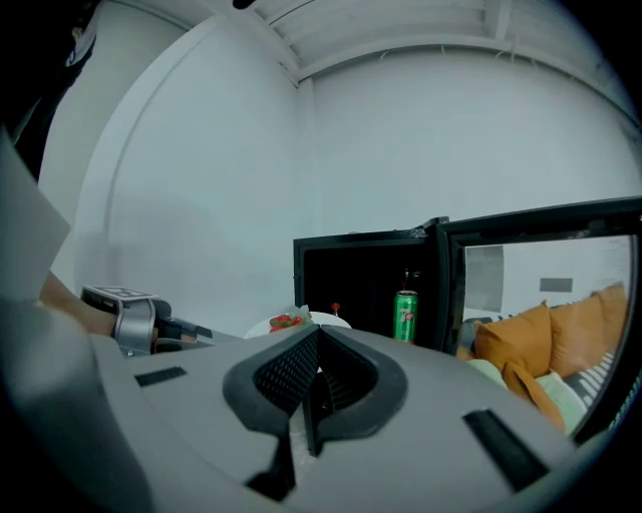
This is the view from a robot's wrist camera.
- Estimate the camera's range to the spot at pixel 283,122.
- 815 mm
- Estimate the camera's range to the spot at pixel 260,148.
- 681 mm
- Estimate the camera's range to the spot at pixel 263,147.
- 697 mm
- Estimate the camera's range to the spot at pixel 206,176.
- 474 mm
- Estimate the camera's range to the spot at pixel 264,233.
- 699 mm
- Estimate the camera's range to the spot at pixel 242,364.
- 53 mm
